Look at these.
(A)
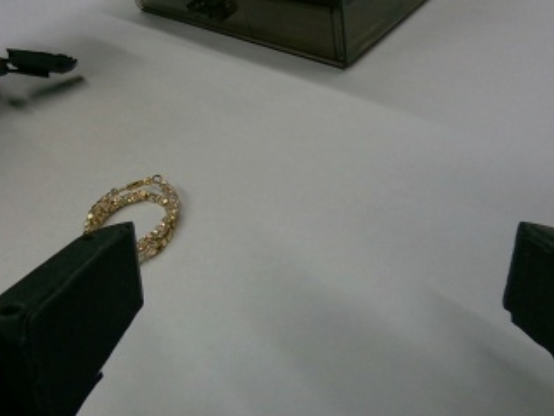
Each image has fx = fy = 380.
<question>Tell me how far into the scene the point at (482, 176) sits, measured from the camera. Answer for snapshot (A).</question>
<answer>147 mm</answer>
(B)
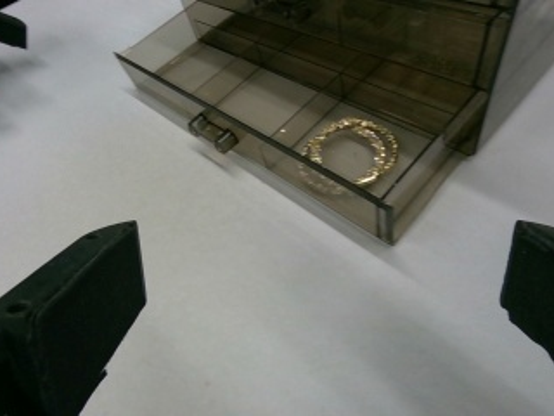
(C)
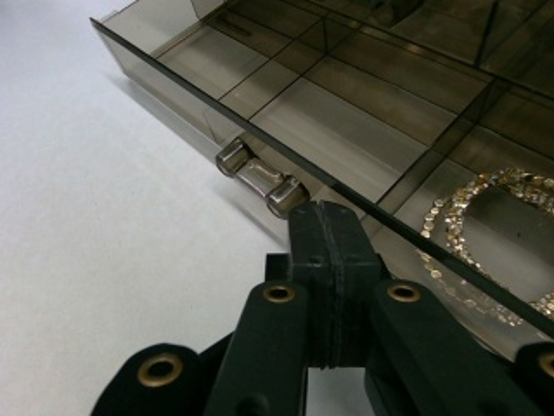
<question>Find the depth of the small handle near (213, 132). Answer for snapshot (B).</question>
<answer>209 mm</answer>
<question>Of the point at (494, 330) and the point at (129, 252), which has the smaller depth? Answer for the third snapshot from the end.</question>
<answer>the point at (129, 252)</answer>
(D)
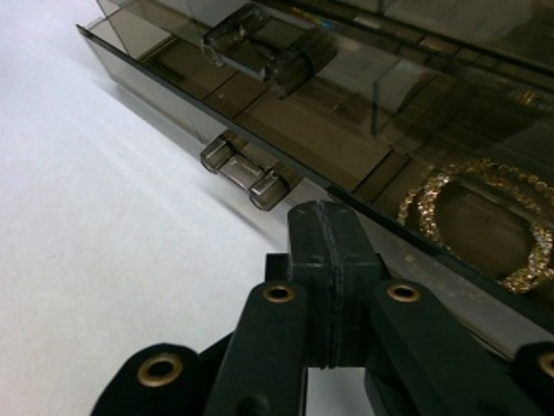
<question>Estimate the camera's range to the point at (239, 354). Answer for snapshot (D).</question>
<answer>54 mm</answer>
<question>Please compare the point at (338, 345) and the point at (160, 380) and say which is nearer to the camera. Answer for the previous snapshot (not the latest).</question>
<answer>the point at (160, 380)</answer>
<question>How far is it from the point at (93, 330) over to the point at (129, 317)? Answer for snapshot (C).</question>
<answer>13 mm</answer>
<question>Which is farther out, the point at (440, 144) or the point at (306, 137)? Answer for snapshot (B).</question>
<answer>the point at (306, 137)</answer>
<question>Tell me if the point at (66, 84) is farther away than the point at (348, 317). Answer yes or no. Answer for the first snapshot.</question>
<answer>yes</answer>
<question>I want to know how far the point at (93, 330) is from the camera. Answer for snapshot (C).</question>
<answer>124 mm</answer>
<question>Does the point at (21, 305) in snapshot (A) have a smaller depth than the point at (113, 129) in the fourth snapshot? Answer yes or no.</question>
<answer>yes</answer>
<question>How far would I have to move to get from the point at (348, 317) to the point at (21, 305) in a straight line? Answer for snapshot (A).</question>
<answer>94 mm</answer>
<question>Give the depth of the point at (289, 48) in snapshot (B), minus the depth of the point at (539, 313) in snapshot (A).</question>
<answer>151 mm</answer>
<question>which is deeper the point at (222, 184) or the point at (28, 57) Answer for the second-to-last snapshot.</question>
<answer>the point at (28, 57)</answer>
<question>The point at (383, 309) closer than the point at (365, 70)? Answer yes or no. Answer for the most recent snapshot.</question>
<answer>yes</answer>
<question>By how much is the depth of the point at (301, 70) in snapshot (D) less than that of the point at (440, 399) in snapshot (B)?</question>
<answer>33 mm</answer>
